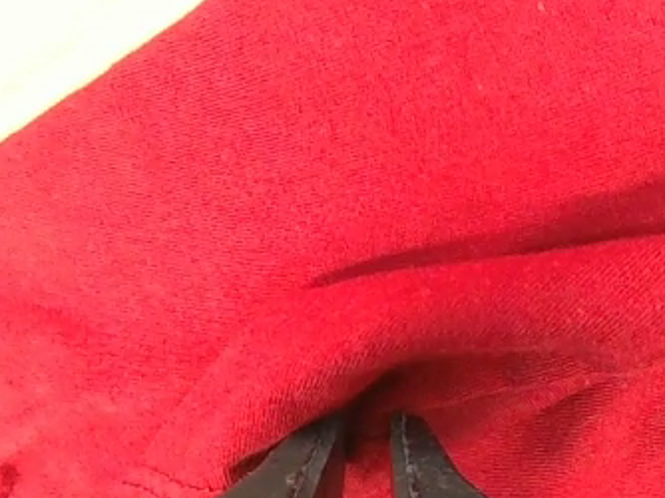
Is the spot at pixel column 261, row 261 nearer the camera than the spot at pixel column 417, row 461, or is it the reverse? the spot at pixel column 417, row 461
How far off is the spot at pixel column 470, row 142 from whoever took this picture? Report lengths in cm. 13.2 cm
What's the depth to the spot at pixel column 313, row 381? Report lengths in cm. 13.2 cm
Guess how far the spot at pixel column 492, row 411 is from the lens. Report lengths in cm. 14.4 cm
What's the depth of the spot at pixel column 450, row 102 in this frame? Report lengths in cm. 13.2 cm
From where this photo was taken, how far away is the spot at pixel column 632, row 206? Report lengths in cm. 12.5 cm
